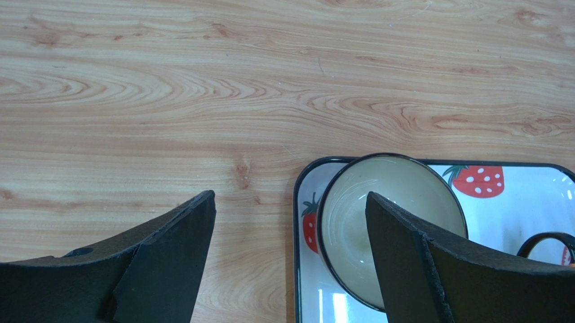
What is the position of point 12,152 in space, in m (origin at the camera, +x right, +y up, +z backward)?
(-0.262, 0.011, -0.272)

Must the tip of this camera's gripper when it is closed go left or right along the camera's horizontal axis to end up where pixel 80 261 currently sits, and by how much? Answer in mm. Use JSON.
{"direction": "left", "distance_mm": 44}

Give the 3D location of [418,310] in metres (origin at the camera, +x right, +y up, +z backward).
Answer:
(0.038, -0.044, -0.087)

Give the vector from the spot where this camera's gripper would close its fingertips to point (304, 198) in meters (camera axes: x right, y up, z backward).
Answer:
(0.014, -0.016, -0.143)

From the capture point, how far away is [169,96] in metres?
0.31

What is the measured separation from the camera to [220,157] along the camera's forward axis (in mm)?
302

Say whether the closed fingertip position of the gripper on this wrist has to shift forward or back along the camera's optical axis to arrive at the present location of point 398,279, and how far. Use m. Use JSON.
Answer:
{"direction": "back", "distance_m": 0.046}

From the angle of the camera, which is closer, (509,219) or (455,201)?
(455,201)

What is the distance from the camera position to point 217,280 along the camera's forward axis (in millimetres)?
267

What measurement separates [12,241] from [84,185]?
2.72 inches

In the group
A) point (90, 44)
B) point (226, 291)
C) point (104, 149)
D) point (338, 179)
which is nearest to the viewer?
point (338, 179)

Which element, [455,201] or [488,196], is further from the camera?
[488,196]

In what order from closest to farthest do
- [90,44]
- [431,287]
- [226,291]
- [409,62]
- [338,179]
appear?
1. [431,287]
2. [338,179]
3. [226,291]
4. [90,44]
5. [409,62]

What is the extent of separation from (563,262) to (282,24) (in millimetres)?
429

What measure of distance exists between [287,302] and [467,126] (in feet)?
0.99

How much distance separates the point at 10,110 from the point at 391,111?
40.1 centimetres

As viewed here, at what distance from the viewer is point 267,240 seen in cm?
28.5

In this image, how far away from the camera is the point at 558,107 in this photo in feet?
1.30

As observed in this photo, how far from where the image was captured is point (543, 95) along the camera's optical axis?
0.40 metres

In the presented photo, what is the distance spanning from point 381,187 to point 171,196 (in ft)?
0.66

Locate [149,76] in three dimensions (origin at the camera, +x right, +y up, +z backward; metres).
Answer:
(-0.155, 0.096, -0.316)

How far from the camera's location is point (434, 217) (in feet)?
0.86

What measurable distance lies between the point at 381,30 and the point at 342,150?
0.614ft

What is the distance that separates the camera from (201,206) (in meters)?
0.13

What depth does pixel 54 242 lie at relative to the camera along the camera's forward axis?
0.837 ft

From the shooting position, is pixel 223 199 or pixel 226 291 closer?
pixel 226 291

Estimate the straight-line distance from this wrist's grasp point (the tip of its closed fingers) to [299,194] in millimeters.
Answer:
142
